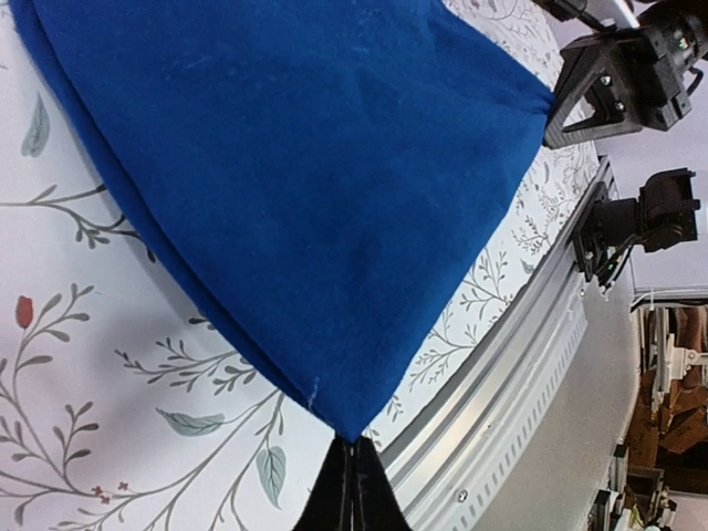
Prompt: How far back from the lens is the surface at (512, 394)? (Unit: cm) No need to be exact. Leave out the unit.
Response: 28

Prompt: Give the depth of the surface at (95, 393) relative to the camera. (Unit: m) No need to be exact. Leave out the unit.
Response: 0.11

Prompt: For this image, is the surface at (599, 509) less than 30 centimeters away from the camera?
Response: No

